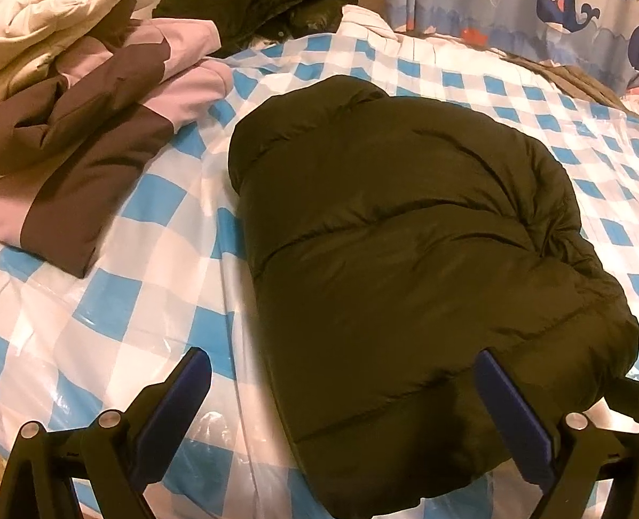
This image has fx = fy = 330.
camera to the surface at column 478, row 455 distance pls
10.9 cm
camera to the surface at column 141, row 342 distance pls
23.6 cm
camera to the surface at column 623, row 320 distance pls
13.6 cm
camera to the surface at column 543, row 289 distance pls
14.5 cm
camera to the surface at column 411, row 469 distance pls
11.6 cm
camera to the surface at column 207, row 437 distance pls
20.8 cm
